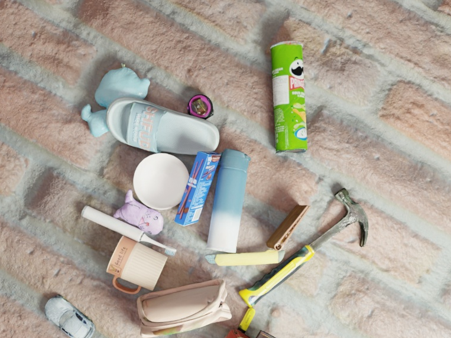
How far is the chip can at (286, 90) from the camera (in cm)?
116.8
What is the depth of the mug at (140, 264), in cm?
114.7
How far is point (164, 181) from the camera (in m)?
1.129
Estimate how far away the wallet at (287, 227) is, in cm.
113.7
